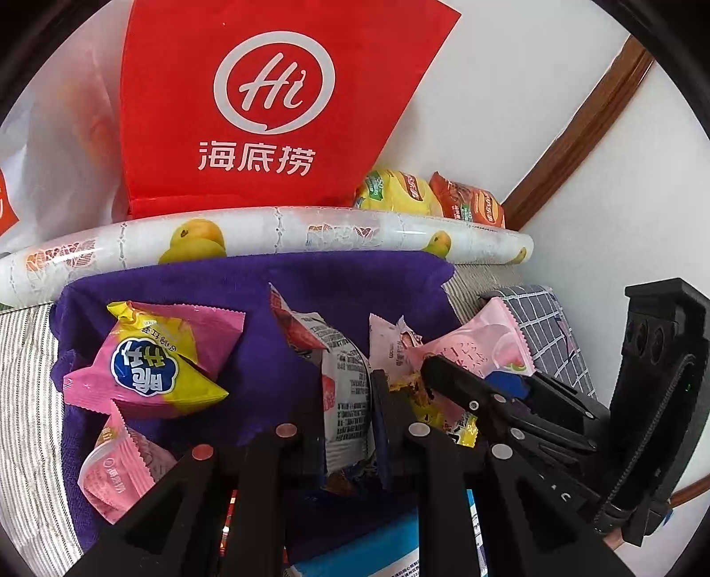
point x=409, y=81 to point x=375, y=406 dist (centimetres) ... 22.8
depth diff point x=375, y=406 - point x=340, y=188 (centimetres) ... -14.9
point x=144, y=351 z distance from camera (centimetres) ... 10.4
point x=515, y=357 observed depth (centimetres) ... 13.7
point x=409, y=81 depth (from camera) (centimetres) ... 15.7
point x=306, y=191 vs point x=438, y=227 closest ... point x=306, y=191
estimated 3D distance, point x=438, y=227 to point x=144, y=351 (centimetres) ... 29.4
